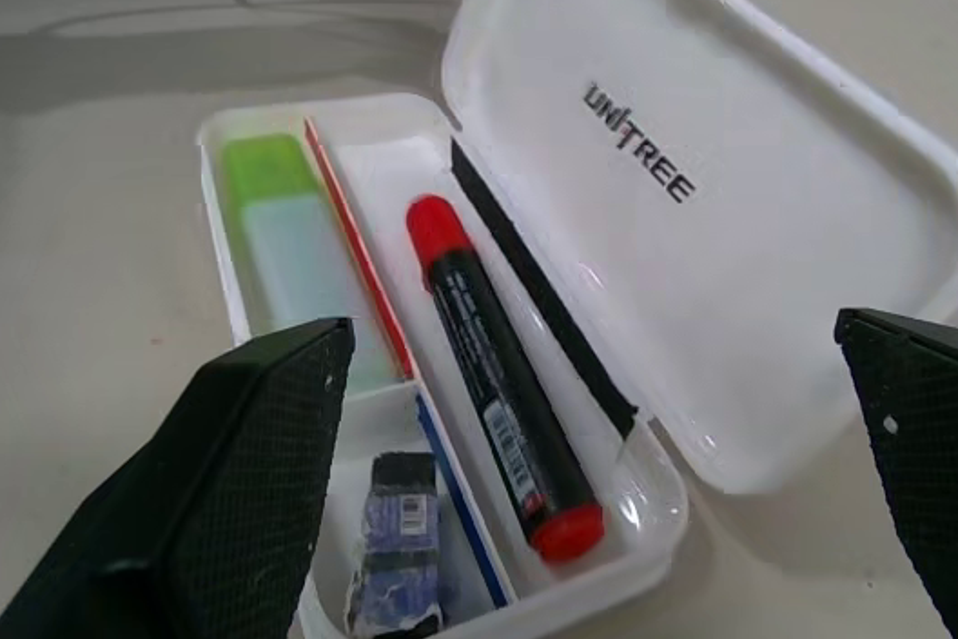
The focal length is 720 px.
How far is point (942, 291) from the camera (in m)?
0.138
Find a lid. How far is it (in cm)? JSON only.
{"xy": [708, 189], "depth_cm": 18.4}
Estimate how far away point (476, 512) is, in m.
0.162
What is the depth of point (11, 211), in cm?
23.1
